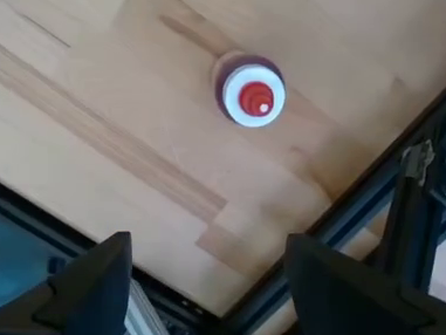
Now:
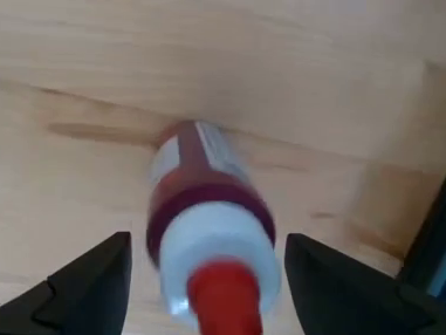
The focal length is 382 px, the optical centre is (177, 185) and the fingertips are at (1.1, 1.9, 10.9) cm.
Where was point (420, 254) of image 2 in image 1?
[343, 200]
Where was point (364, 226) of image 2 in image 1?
[318, 169]
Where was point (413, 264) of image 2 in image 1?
[337, 206]
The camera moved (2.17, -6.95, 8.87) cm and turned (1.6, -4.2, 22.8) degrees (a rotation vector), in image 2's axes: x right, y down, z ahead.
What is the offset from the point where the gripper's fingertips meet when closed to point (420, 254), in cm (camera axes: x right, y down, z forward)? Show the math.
Match in image 1: (343, 200)
Lens distortion: small
Corrected for the turn = (343, 200) rotated by (-1.6, 4.2, -22.8) degrees = (371, 138)
Disparity in y = 138 - 254 = -116 px
Pixels from centre = 138 - 185 = -47 px
Depth = (focal length * move down - pixels from centre * move ahead) / disparity = (382 * (-6.95) - (-47) * 8.87) / (-116) = (-2654.9 - (-416.89)) / (-116) = -2238.01 / (-116) = 19.3 cm
Right of the camera: about 12.5 cm
Down from the camera: about 3.5 cm
Offset = (right, down, depth) - fingertips = (12.5, 3.5, 19.3) - (1.1, 1.9, 10.9) = (11.4, 1.6, 8.4) cm
Between the fingers? no
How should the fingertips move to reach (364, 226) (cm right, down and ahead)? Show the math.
Match in image 1: (318, 169)
Lens distortion: small
Corrected for the turn = (318, 169) rotated by (-1.6, 4.2, -22.8) degrees = (334, 119)
Disparity in y = 119 - 226 = -107 px
Pixels from centre = 119 - 185 = -66 px
Depth = (focal length * move down - pixels from centre * move ahead) / disparity = (382 * (-6.95) - (-66) * 8.87) / (-107) = (-2654.9 - (-585.42)) / (-107) = -2069.48 / (-107) = 19.3 cm
Right of the camera = (x - centre x) * depth / focal length = (364 - 177) * 19.3 / 382 = 9.4 cm
Down from the camera = (y - centre y) * depth / focal length = (226 - 185) * 19.3 / 382 = 2.1 cm
Offset = (right, down, depth) - fingertips = (9.4, 2.1, 19.3) - (1.1, 1.9, 10.9) = (8.3, 0.2, 8.4) cm
Between the fingers? no
